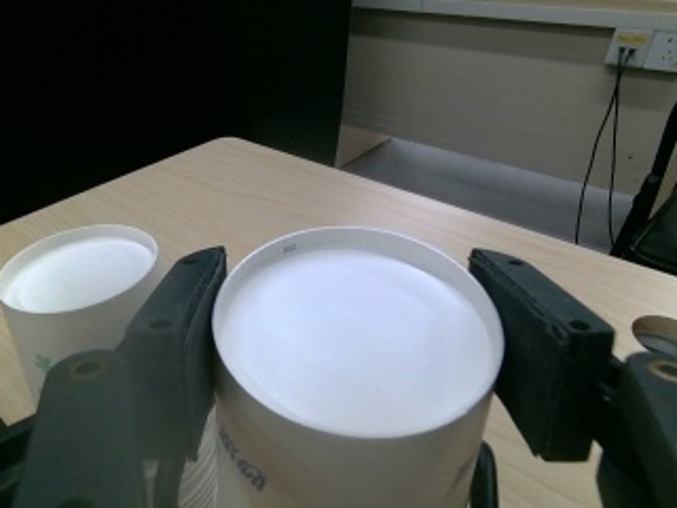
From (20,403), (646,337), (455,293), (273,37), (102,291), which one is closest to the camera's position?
(455,293)

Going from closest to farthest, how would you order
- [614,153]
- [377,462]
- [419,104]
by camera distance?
1. [377,462]
2. [614,153]
3. [419,104]

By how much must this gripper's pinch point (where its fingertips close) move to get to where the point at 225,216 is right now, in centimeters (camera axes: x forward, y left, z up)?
(34.9, 11.6, 4.4)

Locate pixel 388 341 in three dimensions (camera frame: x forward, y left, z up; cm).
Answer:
(8.2, -0.9, -1.5)

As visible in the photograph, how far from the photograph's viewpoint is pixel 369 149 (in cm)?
202.4

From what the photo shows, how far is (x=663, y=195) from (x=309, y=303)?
1.443m

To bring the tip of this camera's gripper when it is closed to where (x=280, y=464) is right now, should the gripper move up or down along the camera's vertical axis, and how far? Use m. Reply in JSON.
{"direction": "down", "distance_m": 0.026}

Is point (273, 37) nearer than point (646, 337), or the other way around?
point (646, 337)

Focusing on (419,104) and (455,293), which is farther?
(419,104)

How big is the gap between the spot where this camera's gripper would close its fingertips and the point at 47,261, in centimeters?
11.1

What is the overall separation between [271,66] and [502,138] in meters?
0.750

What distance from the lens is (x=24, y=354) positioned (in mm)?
144

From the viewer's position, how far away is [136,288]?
0.146m

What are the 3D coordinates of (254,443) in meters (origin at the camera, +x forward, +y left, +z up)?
(0.073, 0.013, -0.030)

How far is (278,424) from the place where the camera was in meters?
0.068

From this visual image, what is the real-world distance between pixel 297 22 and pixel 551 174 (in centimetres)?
86.6

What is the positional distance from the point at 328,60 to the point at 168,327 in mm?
1359

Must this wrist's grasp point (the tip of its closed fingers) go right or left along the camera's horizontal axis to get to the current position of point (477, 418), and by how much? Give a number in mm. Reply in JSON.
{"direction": "right", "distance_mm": 21}

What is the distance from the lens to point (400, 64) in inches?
60.74

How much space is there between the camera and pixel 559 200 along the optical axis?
1459mm

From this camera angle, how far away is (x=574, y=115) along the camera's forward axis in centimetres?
131.9

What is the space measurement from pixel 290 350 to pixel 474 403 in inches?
1.20

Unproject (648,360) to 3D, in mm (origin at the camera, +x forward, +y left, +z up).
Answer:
(69, -44, -15)

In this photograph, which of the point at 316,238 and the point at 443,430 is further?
the point at 316,238

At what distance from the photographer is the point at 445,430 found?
0.223 feet

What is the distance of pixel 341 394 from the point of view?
0.072 metres

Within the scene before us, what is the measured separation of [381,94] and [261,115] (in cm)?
60.0
